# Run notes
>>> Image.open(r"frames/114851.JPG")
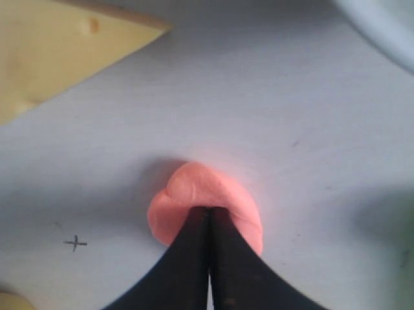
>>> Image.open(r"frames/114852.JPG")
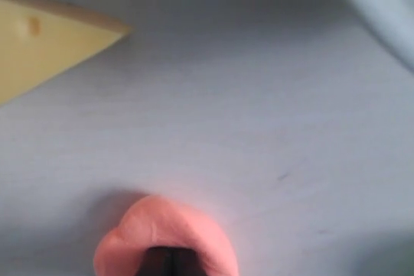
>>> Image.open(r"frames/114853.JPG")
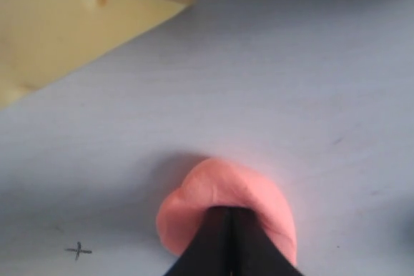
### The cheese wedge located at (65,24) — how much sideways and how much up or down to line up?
left by 3.6cm / up by 6.9cm

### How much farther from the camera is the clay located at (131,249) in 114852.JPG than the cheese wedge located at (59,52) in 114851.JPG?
3.3cm

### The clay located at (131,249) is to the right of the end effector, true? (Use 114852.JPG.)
no

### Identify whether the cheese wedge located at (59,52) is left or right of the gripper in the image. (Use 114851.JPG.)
left

